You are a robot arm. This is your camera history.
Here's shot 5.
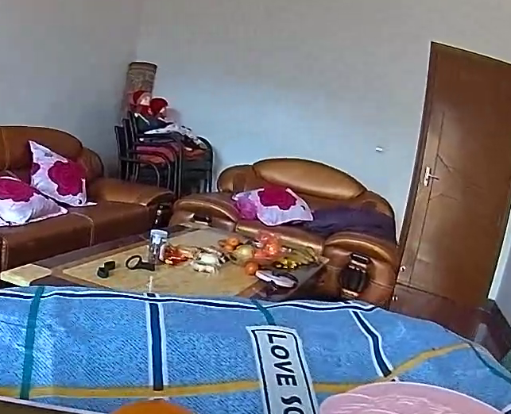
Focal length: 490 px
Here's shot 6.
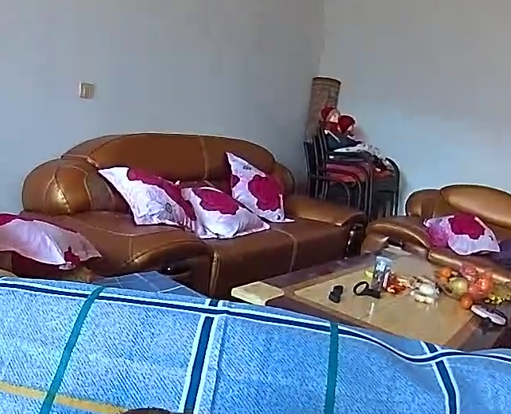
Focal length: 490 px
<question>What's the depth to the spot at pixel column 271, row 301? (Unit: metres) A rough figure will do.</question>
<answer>1.5 m</answer>
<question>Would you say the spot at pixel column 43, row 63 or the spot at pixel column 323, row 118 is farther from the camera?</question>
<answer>the spot at pixel column 323, row 118</answer>
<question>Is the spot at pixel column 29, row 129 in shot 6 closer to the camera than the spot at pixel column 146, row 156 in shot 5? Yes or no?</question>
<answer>yes</answer>
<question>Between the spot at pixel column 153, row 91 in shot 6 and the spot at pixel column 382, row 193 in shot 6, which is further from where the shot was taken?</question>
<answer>the spot at pixel column 382, row 193 in shot 6</answer>
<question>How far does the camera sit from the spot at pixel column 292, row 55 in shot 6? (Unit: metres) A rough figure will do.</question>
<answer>4.2 m</answer>
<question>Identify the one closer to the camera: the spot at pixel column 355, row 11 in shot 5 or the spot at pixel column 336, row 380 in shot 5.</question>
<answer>the spot at pixel column 336, row 380 in shot 5</answer>
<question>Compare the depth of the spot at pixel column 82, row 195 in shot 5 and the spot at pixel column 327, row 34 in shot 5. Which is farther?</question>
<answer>the spot at pixel column 327, row 34 in shot 5</answer>
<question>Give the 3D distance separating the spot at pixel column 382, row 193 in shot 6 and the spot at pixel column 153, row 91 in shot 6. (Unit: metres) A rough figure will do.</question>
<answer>2.0 m</answer>
